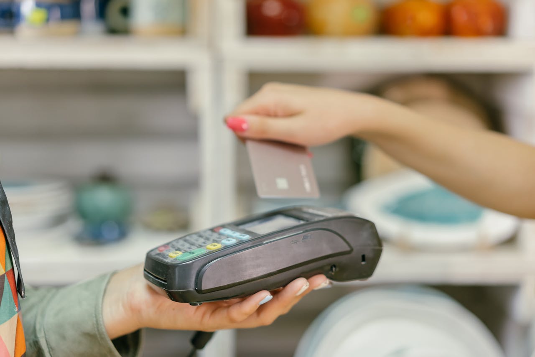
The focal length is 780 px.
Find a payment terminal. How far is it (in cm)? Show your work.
Position in the image: (265, 254)
Opposite edges: (144, 273), (377, 236)
Apparent size = √((377 − 144)² + (273 − 236)²) = 236 px
True size ≈ 19.5 cm
Depth = focal length × true size / apparent size = 780 × 19.5 / 236 = 64.4 cm
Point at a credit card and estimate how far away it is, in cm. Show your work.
Position in the image: (282, 170)
Opposite edges: (245, 146), (319, 194)
Apparent size = √((319 − 245)² + (194 − 146)²) = 88 px
True size ≈ 7.9 cm
Depth = focal length × true size / apparent size = 780 × 7.9 / 88 = 70.0 cm
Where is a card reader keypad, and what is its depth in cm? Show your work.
Position in the image: (200, 244)
Opposite edges: (156, 251), (248, 234)
Apparent size = √((248 − 156)² + (251 − 234)²) = 94 px
True size ≈ 7.8 cm
Depth = focal length × true size / apparent size = 780 × 7.8 / 94 = 64.7 cm
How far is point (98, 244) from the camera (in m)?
1.010
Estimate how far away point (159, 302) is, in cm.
67.6
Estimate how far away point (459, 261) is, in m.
0.995
